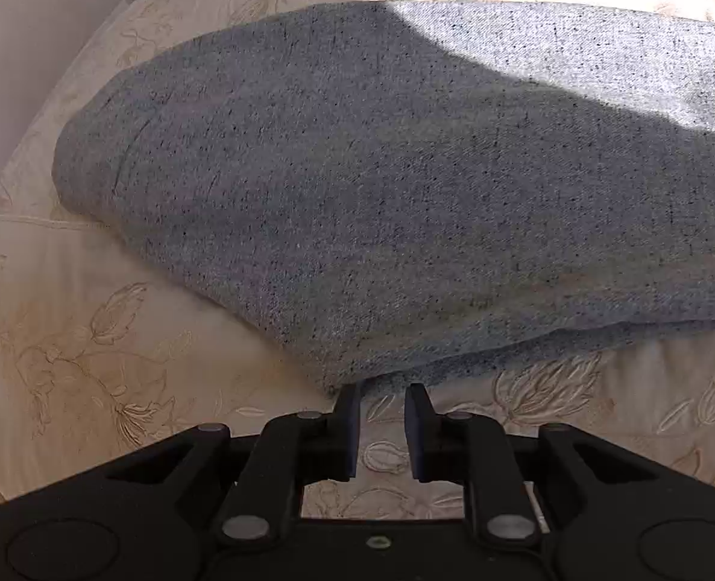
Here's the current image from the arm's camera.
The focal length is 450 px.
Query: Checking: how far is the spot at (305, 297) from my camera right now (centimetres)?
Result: 21.2 cm
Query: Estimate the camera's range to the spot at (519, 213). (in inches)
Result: 7.5 in
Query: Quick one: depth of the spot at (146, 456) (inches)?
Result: 3.2 in
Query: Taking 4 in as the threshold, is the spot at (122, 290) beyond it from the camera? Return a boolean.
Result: true
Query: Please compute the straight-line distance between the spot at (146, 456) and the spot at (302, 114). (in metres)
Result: 0.209 m
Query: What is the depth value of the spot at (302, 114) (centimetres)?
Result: 24.2 cm
